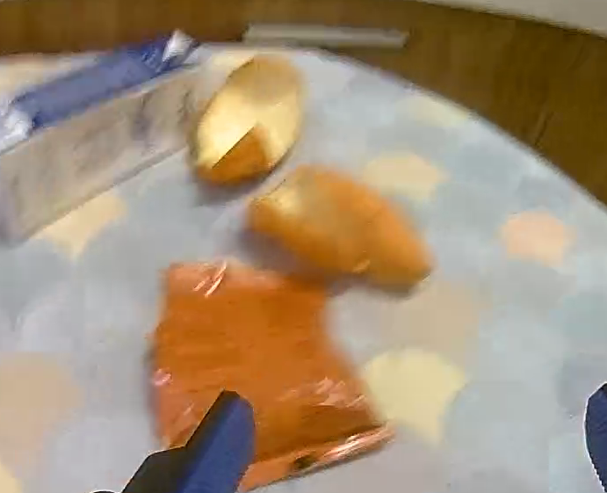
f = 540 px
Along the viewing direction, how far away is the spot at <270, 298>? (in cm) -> 24.0
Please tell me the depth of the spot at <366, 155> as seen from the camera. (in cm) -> 33.7
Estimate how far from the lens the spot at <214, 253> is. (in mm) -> 263
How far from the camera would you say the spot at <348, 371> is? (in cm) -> 21.9
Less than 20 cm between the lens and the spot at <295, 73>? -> nope
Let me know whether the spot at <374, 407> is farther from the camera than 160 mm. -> yep
